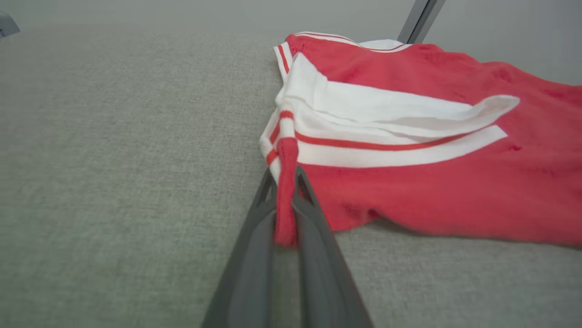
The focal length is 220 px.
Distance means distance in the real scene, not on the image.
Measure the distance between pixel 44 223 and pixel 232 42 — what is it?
8.51 inches

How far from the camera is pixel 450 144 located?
0.138 meters

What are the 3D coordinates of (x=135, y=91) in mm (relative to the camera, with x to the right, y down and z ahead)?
(-112, -48, 159)

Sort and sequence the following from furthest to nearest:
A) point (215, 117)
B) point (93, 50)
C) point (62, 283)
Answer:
point (93, 50) → point (215, 117) → point (62, 283)

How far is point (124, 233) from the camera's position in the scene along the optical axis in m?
0.094

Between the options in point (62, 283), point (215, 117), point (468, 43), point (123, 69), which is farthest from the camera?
point (468, 43)

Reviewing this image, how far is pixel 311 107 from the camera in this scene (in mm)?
132

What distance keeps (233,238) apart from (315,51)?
7.85 inches

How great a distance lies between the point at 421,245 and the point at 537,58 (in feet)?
2.671

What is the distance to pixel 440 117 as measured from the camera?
0.461ft

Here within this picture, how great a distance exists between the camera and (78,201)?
0.332 feet

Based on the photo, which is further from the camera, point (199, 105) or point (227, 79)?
point (227, 79)

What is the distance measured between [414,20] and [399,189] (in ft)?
1.898

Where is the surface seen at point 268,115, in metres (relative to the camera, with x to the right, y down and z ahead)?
(-0.015, -0.029, 0.154)

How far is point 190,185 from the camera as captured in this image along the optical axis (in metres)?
0.113

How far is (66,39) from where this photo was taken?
217 mm

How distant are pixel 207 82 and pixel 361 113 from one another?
0.120 meters

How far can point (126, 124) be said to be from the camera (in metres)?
0.136

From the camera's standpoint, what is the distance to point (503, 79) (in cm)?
23.2

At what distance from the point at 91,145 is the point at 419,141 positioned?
19.2cm

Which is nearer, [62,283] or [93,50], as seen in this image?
[62,283]

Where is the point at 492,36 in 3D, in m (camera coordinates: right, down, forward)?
(0.502, -0.299, 0.527)
